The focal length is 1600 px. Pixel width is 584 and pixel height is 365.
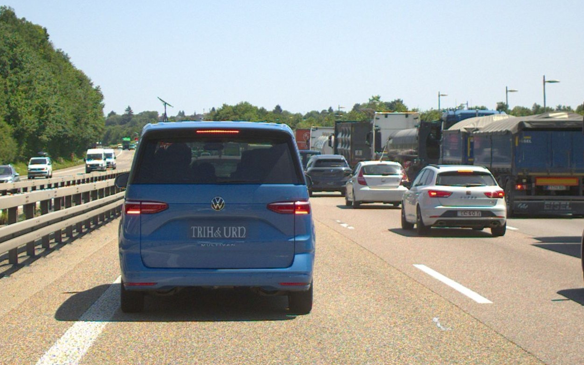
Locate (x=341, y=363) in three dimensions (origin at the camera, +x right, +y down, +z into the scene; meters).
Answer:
(0.37, 1.37, 12.18)

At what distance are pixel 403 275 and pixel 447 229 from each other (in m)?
10.3

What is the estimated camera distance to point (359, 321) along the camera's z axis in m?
15.4

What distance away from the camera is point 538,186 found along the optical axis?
4275cm

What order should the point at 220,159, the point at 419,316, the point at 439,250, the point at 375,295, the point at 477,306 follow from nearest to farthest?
the point at 220,159 → the point at 419,316 → the point at 477,306 → the point at 375,295 → the point at 439,250

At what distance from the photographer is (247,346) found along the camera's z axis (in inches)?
526

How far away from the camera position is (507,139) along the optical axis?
45666mm

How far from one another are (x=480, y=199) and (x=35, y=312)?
655 inches

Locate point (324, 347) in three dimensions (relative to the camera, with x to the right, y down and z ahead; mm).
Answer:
(267, 1352, 13263)

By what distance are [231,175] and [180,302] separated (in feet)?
4.50

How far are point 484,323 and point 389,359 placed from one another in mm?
3036

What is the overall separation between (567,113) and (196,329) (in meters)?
29.5

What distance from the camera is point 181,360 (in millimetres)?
12411

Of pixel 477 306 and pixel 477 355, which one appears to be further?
pixel 477 306

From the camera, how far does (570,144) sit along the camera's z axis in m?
42.5

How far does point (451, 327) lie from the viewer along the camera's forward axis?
49.3 feet

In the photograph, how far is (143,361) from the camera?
40.2 feet

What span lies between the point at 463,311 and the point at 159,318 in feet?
10.5

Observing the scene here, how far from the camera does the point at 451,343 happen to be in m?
13.6

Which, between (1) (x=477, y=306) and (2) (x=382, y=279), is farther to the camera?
(2) (x=382, y=279)

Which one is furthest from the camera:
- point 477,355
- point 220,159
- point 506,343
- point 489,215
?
point 489,215

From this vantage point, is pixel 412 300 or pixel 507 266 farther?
pixel 507 266

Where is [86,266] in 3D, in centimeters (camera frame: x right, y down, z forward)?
(-298, 121, 2320)
